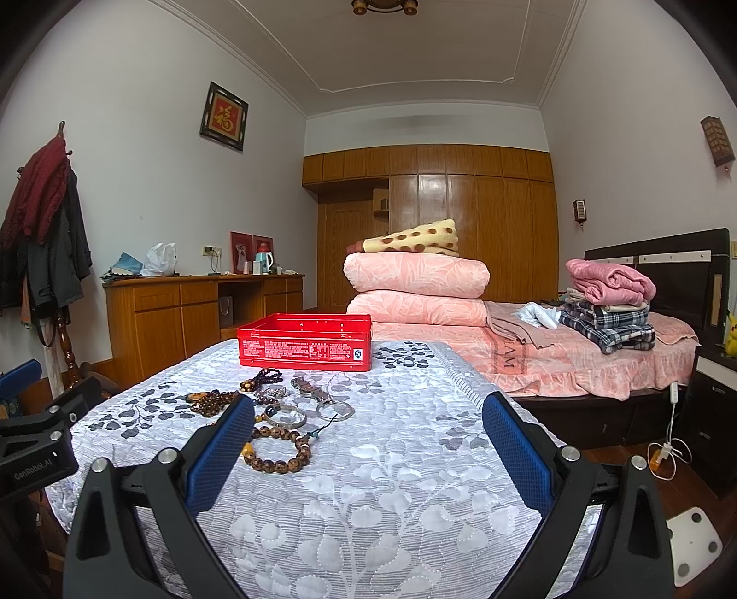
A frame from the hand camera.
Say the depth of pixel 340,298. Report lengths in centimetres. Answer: The depth is 452.2 cm.
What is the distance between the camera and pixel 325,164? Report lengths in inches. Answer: It's about 150.9 in away.
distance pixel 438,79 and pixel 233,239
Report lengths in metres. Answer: Somewhere around 3.382 m.
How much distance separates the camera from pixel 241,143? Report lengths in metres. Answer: 2.535 m or so.
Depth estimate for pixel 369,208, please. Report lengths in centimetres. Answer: That's 424.6 cm.
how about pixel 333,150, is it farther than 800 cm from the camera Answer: no
